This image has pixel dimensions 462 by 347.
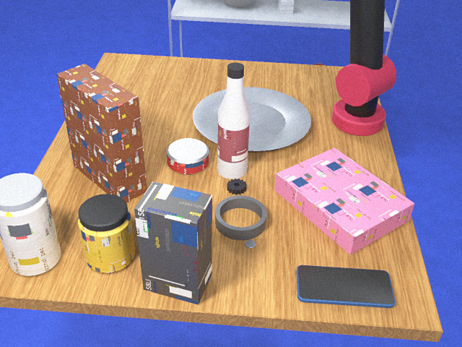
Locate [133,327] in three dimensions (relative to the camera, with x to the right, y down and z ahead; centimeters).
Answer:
(-32.2, 51.1, 179.6)

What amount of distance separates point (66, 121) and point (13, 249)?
291mm

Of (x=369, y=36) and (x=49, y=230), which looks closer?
(x=49, y=230)

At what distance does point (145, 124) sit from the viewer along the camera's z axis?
4.007ft

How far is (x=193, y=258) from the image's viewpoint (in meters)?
0.770

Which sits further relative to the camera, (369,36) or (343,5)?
(343,5)

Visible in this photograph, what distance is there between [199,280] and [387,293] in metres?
0.296

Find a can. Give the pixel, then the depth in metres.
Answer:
[188, 156], 1.073 metres

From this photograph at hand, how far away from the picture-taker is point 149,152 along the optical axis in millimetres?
1140

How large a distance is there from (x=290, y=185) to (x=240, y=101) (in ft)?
0.586

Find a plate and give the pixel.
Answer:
(267,118)

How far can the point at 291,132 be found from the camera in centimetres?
119.3

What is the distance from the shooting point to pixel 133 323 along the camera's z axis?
71.24 inches

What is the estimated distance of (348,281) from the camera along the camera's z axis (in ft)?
2.843

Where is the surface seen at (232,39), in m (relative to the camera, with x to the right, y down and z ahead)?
(0.012, -0.883, 3.576)

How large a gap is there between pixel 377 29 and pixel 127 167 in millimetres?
573

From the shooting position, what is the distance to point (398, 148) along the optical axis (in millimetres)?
2645

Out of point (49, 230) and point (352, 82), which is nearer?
point (49, 230)

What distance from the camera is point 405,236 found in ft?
3.160
